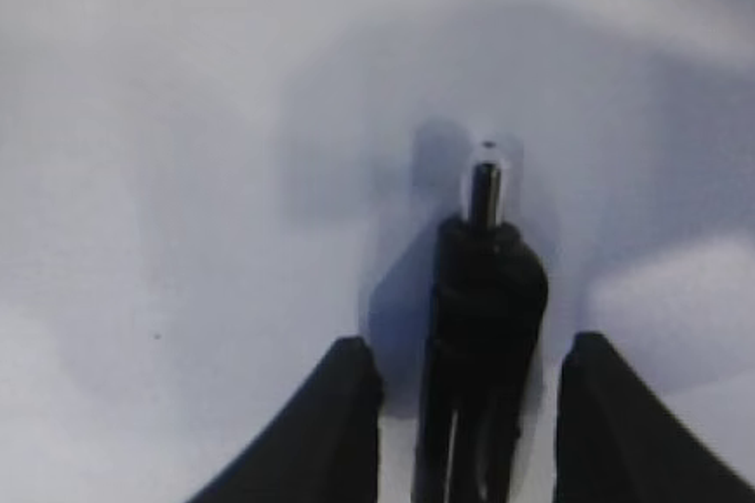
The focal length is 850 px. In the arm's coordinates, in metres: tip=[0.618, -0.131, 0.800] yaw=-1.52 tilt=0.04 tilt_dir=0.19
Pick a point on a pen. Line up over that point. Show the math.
Pen: at (470, 373)
Where the gripper would land: (463, 360)
Error right in the image ≈ 0.001 m
Error up in the image ≈ 0.001 m
Image right, in the arm's axes = (cos(yaw), sin(yaw)) = (cos(-1.52), sin(-1.52)) = (0.051, -0.999)
Image up, in the arm's axes = (-sin(yaw), cos(yaw)) = (0.999, 0.051)
Move = error right × image right + error up × image up = 0.001 × (0.051, -0.999) + 0.001 × (0.999, 0.051) = (0.001, -0.001) m
Goal = tip + move = (0.618, -0.131) + (0.001, -0.001) = (0.619, -0.132) m
Distance to move = √(0.001² + (-0.001)²) = 0.001 m
Already lined up (within 0.02 m)? 0.001 < 0.02, so yes
